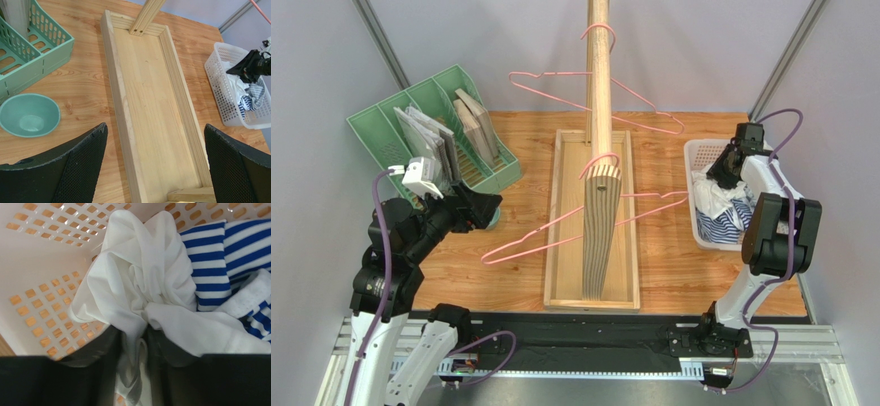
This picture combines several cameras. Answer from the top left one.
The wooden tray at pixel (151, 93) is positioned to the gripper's left.
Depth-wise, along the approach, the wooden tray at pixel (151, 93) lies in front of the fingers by 0.307 m.
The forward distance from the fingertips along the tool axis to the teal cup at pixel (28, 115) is 0.138 m.
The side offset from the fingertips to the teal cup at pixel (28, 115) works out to 0.265 m left.
